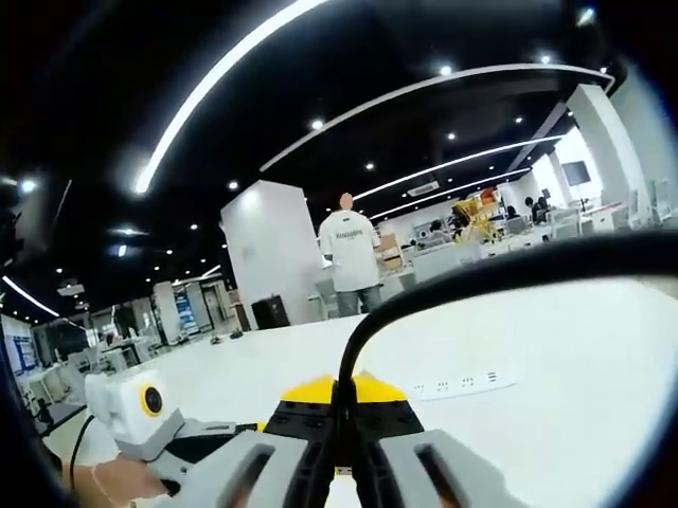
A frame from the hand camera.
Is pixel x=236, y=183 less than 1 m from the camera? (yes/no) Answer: No
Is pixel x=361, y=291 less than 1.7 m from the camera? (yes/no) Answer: No
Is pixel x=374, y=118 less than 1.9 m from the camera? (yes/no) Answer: No
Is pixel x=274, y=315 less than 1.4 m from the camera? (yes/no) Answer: No
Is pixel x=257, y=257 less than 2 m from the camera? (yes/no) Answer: No
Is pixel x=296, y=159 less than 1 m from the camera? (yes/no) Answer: No
